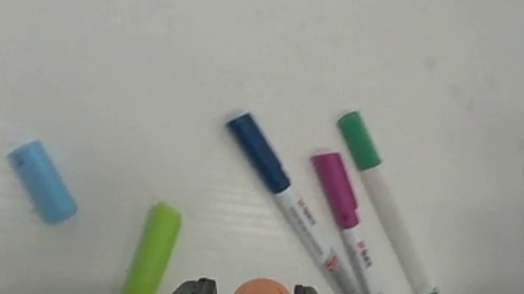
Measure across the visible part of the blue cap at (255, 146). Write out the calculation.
True size ~ 4.0 cm
Opposite edges: (237, 117), (283, 189)
Size in the image = sqrt((283 - 237)**2 + (189 - 117)**2) = 85 px
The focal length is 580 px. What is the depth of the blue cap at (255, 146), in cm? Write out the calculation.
Depth = focal length * true size / size in the image = 580 * 4.0 / 85 = 27.3 cm
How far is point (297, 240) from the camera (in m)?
0.29
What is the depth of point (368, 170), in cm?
31.8
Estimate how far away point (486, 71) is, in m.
0.39
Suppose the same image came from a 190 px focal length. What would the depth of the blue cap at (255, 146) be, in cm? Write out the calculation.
Depth = focal length * true size / size in the image = 190 * 4.0 / 85 = 8.9 cm
